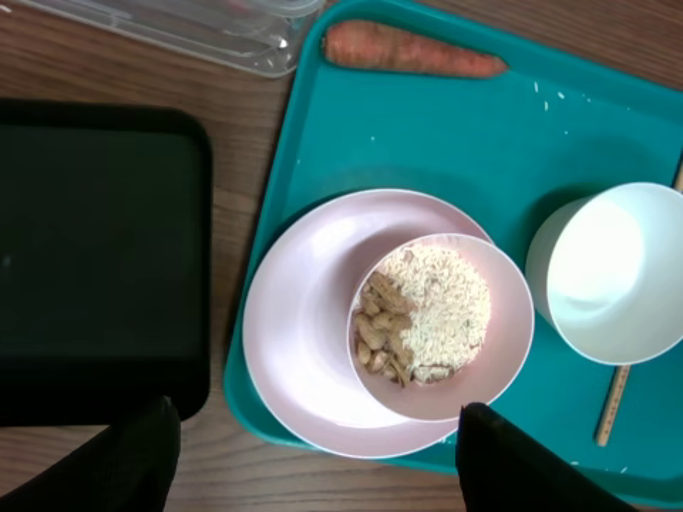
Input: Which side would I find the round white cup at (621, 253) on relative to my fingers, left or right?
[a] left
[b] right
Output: b
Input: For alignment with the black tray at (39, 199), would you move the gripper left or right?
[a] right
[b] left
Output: b
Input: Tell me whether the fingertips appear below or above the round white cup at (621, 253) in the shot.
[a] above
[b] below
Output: b
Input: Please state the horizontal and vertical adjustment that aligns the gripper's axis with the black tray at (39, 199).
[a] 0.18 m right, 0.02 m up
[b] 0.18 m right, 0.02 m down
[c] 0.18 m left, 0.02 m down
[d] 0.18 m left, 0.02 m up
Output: c
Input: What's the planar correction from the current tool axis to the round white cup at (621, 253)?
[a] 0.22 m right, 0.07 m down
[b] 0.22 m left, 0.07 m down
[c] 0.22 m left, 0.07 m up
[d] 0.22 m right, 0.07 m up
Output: a
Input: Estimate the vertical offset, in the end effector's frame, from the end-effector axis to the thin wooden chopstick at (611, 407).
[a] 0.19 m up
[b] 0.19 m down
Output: b
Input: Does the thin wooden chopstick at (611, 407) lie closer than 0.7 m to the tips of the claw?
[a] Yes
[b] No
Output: a
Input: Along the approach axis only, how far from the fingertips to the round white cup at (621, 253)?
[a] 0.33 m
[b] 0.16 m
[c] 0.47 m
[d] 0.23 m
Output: d
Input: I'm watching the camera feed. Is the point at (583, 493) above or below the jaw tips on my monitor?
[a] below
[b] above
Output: a
